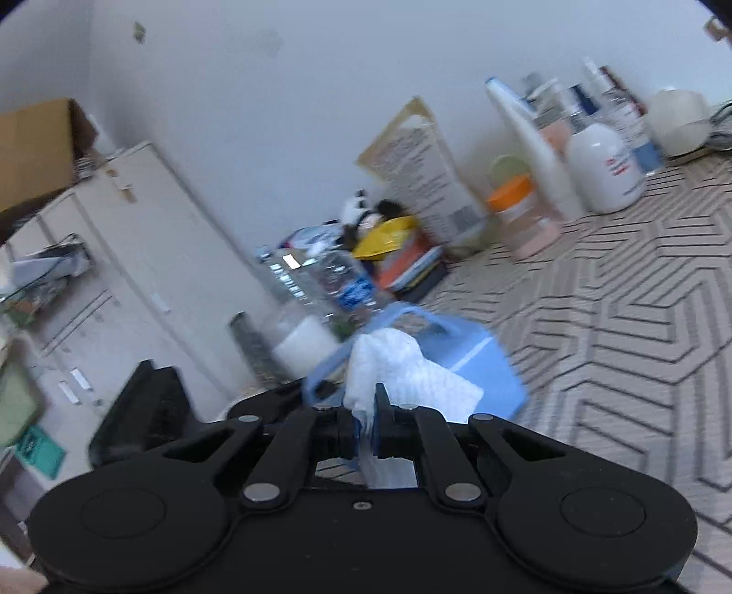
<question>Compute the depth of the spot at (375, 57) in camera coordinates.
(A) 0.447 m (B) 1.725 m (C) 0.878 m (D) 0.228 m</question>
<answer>A</answer>
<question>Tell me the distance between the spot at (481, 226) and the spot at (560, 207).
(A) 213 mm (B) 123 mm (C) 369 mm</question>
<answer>B</answer>
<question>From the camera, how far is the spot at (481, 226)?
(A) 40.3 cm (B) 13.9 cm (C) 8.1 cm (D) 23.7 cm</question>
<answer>A</answer>
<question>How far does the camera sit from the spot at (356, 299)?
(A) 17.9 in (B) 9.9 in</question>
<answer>A</answer>
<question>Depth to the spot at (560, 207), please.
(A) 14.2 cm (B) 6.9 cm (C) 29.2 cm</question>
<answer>C</answer>
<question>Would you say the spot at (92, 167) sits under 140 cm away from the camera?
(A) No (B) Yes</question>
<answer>B</answer>
